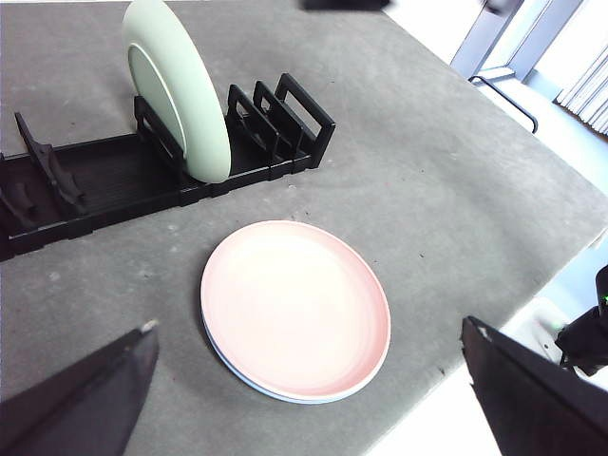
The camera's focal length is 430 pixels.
which way to nudge the arm for the pink plate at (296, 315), left or right Answer: left
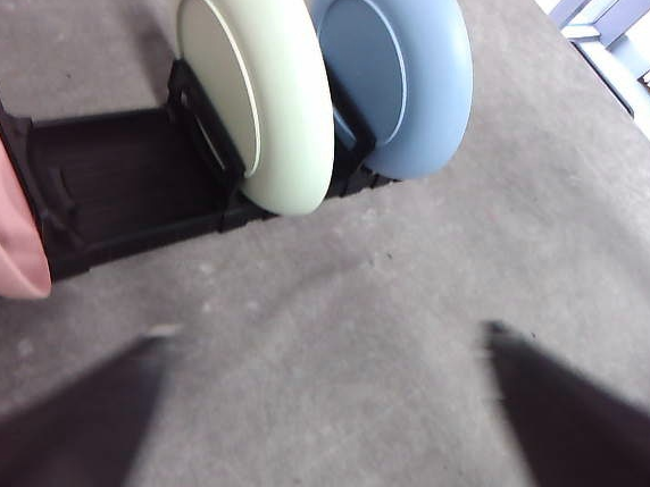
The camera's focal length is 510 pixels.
which way to nudge the arm for the blue plate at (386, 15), left or right Answer: right
